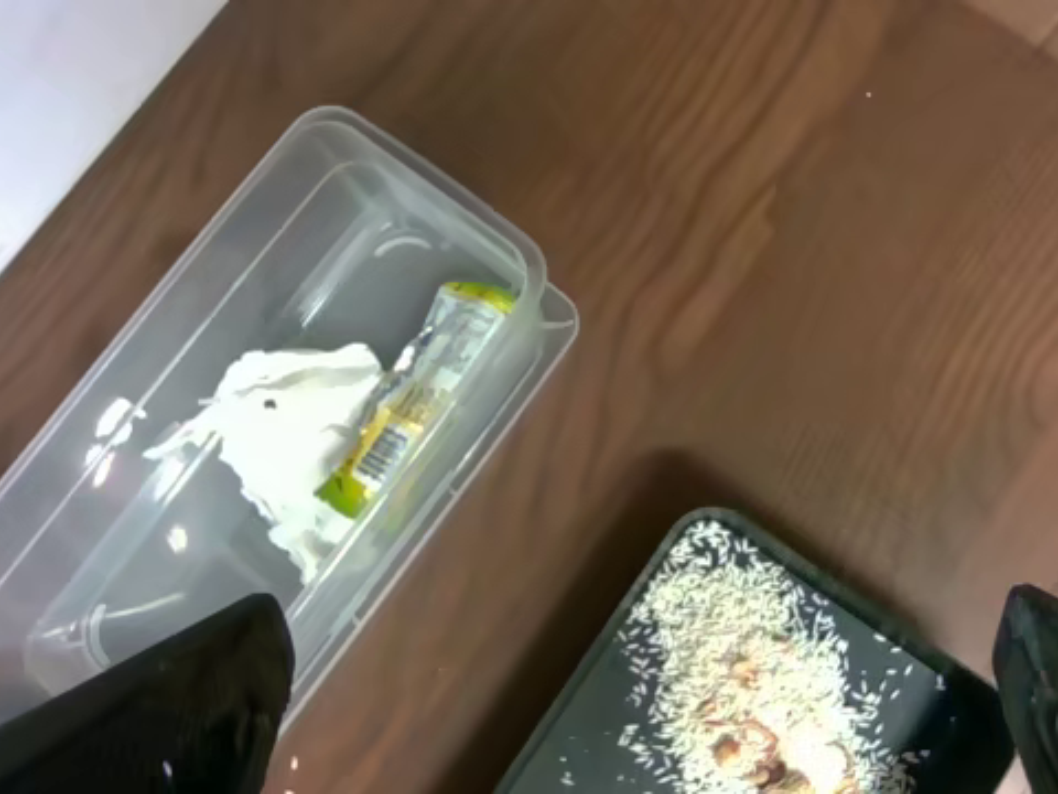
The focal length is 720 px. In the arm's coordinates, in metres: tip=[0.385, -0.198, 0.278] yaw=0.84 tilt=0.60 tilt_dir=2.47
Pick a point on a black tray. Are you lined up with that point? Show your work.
Black tray: at (940, 717)
Going straight down, the gripper lands at: (652, 552)
Gap right in the image ≈ 0.146 m
Gap up in the image ≈ -0.082 m
Image right, in the arm's axes = (cos(yaw), sin(yaw)) = (cos(0.84), sin(0.84)) = (0.667, 0.745)
Image up, in the arm's axes = (-sin(yaw), cos(yaw)) = (-0.745, 0.667)
Move = gap right × image right + gap up × image up = 0.146 × (0.667, 0.745) + (-0.082) × (-0.745, 0.667) = (0.158, 0.054) m
Goal = tip + move = (0.385, -0.198) + (0.158, 0.054) = (0.543, -0.144) m
Distance to move = √(0.158² + 0.054²) = 0.167 m
Lined up (within 0.02 m)? 0.167 ≥ 0.02, so no
